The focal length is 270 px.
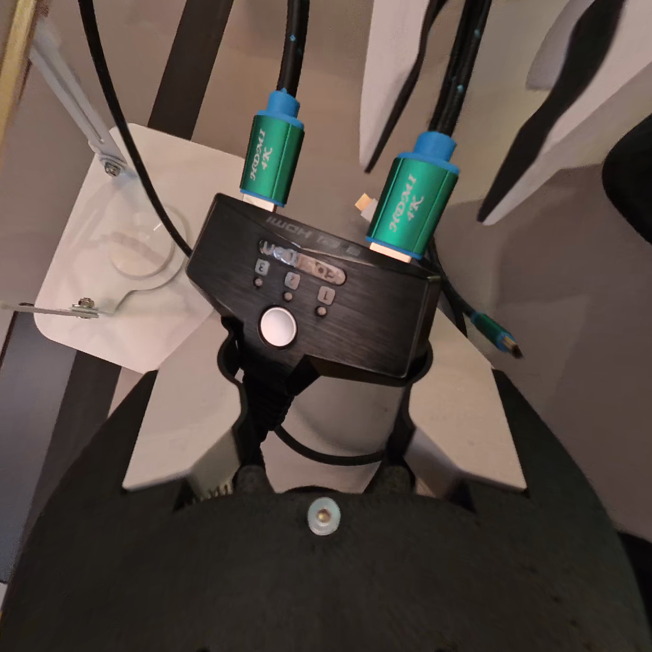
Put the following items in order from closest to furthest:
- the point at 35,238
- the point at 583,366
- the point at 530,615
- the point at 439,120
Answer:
1. the point at 530,615
2. the point at 439,120
3. the point at 583,366
4. the point at 35,238

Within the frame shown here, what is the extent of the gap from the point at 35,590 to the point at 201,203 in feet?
0.931

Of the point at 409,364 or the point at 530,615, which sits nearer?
the point at 530,615

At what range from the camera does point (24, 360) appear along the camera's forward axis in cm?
26.7

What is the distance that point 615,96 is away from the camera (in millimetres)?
65

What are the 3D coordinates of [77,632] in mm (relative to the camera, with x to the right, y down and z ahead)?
(-34, 42, 38)

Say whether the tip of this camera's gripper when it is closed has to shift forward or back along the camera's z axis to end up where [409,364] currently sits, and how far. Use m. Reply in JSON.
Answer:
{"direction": "back", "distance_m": 0.064}

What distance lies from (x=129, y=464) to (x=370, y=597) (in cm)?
5.5

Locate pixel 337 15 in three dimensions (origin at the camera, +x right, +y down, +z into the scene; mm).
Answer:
(11, -313, 275)

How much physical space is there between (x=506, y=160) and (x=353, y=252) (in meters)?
0.052

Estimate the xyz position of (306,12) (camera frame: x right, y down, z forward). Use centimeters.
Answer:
(-0.6, -9.9, 8.7)

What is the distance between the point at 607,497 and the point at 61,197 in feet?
1.921

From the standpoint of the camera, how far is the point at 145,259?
25.7 centimetres

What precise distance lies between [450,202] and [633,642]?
0.286m

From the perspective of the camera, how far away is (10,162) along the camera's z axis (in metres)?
0.279

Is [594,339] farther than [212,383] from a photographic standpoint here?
Yes

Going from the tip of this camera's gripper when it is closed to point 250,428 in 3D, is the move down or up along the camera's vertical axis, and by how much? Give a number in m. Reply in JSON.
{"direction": "down", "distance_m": 0.045}

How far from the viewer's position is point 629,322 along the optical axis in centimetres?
24.9

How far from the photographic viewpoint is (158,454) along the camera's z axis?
2.48 inches

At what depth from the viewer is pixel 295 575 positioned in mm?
43

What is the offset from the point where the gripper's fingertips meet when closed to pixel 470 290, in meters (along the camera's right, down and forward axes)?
(0.135, -0.018, 0.105)

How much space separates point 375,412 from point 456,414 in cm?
18.9

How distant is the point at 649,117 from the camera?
0.250m

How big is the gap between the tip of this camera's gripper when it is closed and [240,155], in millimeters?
212

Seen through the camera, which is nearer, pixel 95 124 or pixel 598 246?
pixel 95 124

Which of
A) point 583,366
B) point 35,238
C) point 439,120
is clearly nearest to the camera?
point 439,120

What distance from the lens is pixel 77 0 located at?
0.282m
